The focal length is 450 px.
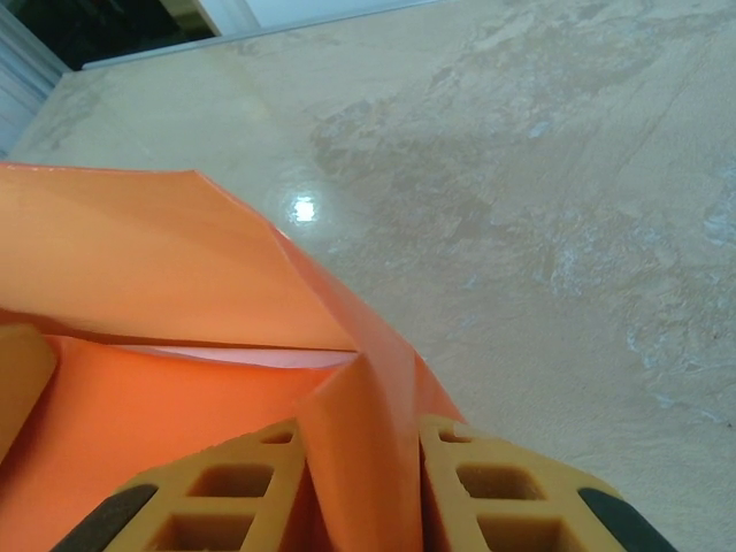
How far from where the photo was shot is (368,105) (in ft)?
1.209

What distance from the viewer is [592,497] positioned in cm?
6.2

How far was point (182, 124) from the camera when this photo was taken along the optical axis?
45.4cm

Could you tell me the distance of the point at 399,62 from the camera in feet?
1.246

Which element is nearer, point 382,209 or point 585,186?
point 585,186

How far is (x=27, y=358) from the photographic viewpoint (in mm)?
124

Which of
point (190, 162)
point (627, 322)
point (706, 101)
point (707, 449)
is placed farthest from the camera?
point (190, 162)

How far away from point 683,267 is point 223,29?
58.7 cm

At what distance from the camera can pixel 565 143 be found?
286mm

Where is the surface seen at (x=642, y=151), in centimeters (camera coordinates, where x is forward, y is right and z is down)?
(26.5, 16.3, -7.2)

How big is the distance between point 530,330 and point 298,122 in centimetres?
26.4

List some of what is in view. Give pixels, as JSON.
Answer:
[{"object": "orange paper", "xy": [173, 265]}, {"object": "gift box", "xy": [230, 354]}]

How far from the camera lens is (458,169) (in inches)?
12.04

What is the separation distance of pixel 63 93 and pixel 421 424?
2.316 feet

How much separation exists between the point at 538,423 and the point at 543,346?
0.039 metres

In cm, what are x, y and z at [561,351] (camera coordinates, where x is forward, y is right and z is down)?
(22.9, 10.0, 4.0)

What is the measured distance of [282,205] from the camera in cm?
34.9

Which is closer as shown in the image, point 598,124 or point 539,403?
point 539,403
